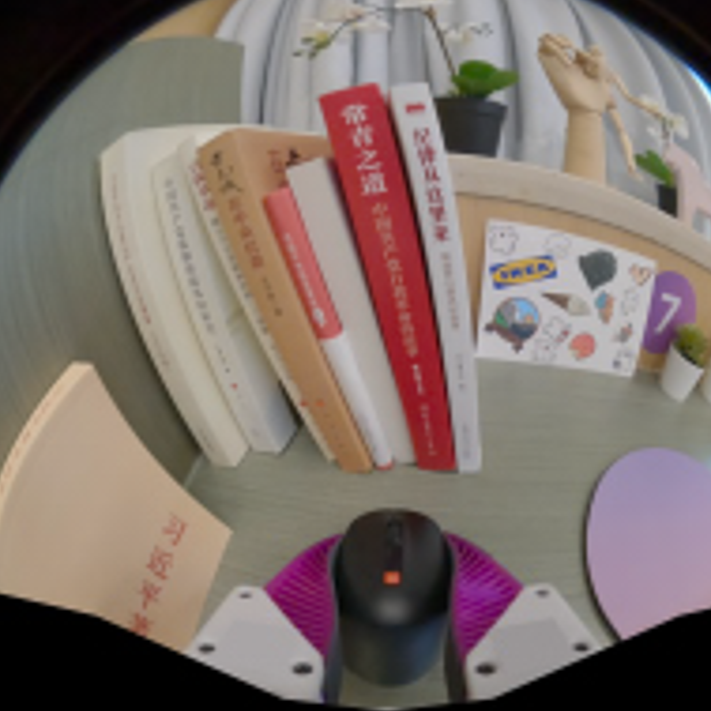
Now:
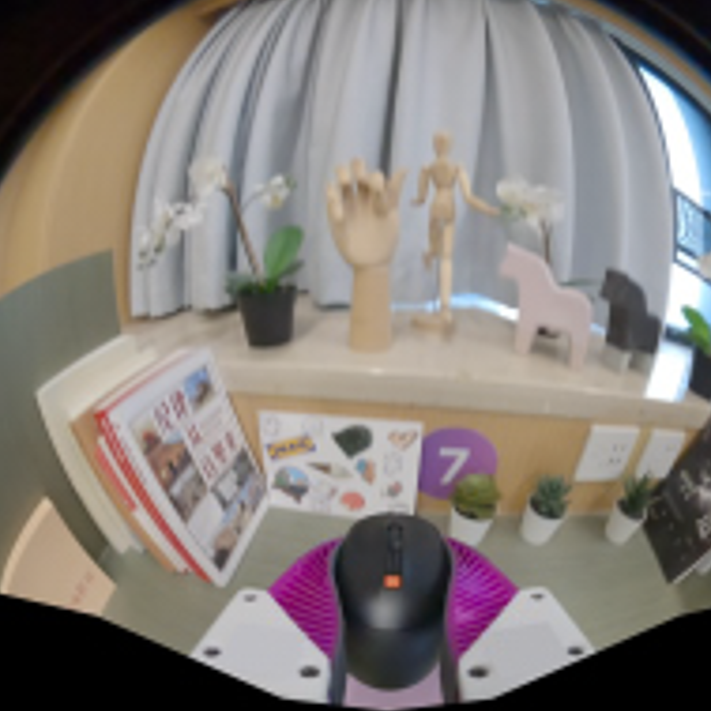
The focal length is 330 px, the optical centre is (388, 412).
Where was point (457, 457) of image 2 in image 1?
[671, 305]
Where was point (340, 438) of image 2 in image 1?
[586, 264]
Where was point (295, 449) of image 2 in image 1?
[531, 273]
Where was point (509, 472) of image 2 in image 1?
[700, 329]
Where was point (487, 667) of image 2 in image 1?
on the gripper
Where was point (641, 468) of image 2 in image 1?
out of view
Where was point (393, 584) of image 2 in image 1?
moved
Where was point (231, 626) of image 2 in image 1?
on the gripper
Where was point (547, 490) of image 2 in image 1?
out of view
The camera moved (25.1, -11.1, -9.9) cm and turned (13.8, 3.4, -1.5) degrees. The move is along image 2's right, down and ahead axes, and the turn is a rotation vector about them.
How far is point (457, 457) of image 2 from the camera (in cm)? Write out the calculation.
Match in image 1: (671, 305)
Lens distortion: too large to triangulate
Estimated depth ≈ 41.4 cm
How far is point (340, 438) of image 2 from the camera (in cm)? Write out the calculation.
Match in image 1: (586, 264)
Lens distortion: too large to triangulate
Estimated depth ≈ 41.0 cm
